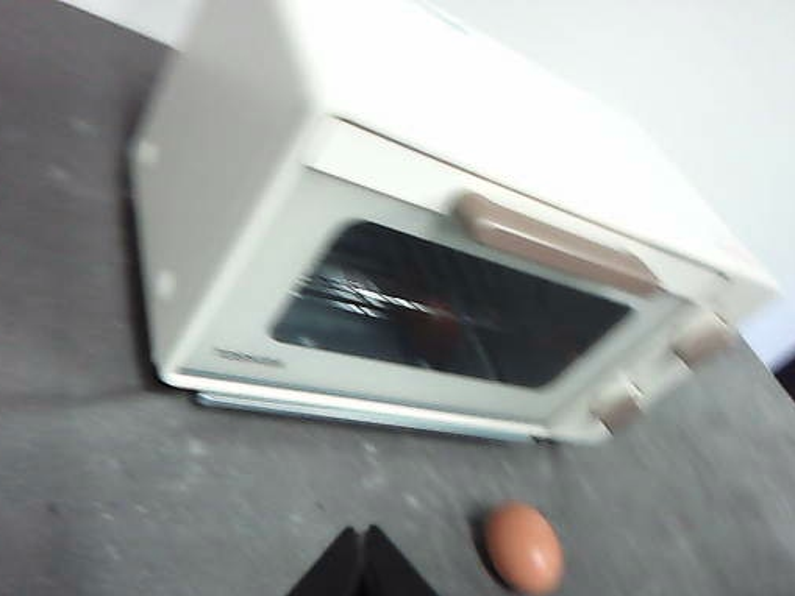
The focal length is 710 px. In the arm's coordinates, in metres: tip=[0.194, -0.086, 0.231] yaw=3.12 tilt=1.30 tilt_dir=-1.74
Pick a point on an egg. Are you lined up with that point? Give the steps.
Egg: pixel (525, 546)
Spot straight below the gripper: below the picture
Error right in the picture ≈ 0.213 m
Error up in the picture ≈ 0.205 m
Picture right, in the arm's axes = (cos(yaw), sin(yaw)) = (cos(3.12), sin(3.12)) = (-1.000, 0.022)
Picture up, in the arm's axes = (-sin(yaw), cos(yaw)) = (-0.022, -1.000)
Move = error right × picture right + error up × picture up = 0.213 × (-1.000, 0.022) + 0.205 × (-0.022, -1.000) = (-0.218, -0.200) m
Target = tip + move = (0.194, -0.086) + (-0.218, -0.200) = (-0.024, -0.286) m
Distance to move = √((-0.218)² + (-0.200)²) = 0.296 m
Lined up (within 0.02 m)? 0.296 ≥ 0.02, so no
